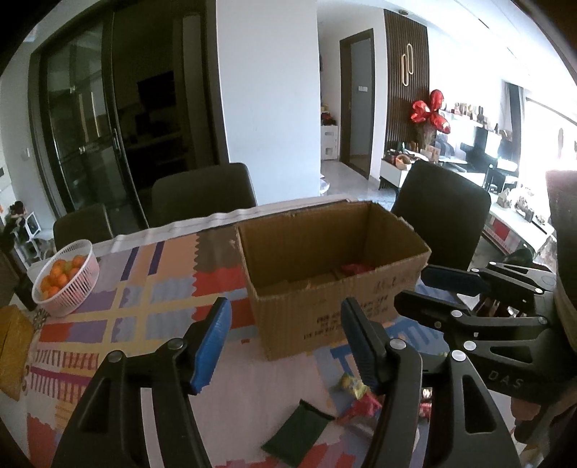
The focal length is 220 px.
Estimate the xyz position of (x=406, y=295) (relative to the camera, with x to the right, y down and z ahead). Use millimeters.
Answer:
(78, 32, 126)

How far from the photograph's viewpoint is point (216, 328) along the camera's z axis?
8.9 cm

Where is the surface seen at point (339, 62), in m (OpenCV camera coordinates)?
(0.805, -2.724, 2.411)

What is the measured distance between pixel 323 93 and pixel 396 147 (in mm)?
1965

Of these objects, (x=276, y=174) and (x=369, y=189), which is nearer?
(x=276, y=174)

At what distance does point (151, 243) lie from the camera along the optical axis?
0.539 metres

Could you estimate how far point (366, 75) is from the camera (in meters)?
2.205

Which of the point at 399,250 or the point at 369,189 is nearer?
the point at 399,250

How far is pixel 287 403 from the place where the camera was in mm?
236

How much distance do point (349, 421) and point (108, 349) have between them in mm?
415

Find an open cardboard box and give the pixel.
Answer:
(335, 310)

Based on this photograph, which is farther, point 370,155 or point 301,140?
point 370,155

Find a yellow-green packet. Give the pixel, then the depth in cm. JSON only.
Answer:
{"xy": [352, 383], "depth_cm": 23.6}

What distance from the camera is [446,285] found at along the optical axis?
139 mm

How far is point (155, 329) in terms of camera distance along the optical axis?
1.067 feet

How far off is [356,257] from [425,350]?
217mm

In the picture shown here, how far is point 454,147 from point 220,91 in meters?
3.271

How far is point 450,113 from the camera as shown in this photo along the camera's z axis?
1.869 m

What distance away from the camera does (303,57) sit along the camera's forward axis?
95.0 centimetres

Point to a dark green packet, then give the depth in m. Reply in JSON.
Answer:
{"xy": [298, 434], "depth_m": 0.193}
